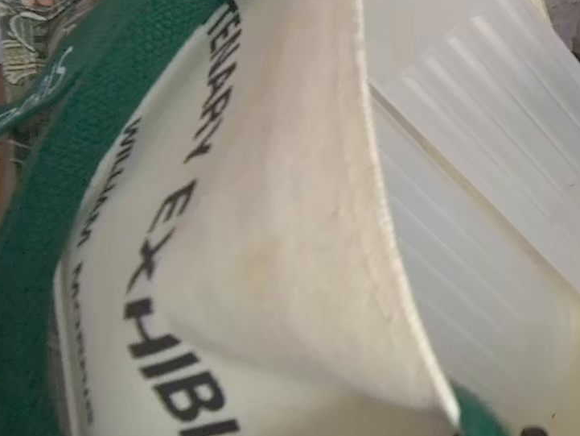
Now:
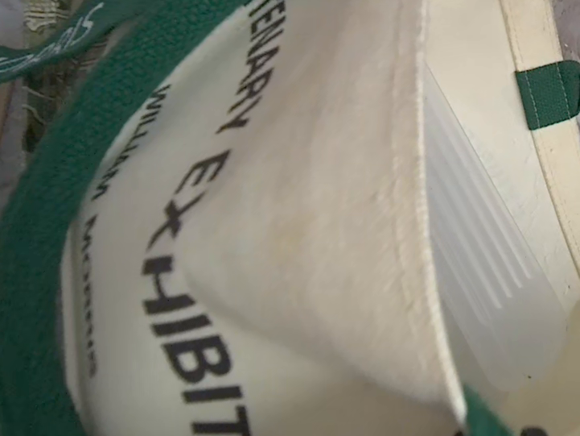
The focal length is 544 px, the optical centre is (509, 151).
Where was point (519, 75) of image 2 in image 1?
moved
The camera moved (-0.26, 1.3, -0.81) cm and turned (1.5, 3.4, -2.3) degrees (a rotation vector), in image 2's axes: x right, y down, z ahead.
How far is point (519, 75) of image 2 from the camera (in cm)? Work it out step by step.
In image 1: it moved, so can't triangulate
Estimated depth ≈ 32.6 cm
